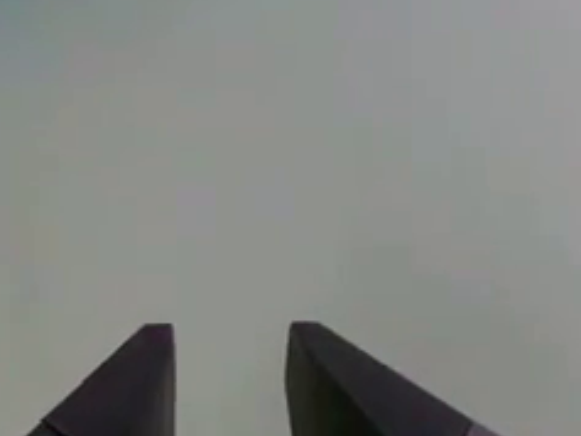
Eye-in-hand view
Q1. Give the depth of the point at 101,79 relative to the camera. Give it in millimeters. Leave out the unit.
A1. 223

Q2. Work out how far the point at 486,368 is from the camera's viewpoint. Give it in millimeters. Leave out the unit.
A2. 209

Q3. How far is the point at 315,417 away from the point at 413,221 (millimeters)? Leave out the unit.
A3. 129

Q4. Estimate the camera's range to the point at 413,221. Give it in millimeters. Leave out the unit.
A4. 217

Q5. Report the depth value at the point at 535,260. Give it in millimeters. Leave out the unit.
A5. 215

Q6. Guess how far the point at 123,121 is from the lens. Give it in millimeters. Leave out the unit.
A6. 221

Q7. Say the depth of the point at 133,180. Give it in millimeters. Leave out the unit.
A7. 217

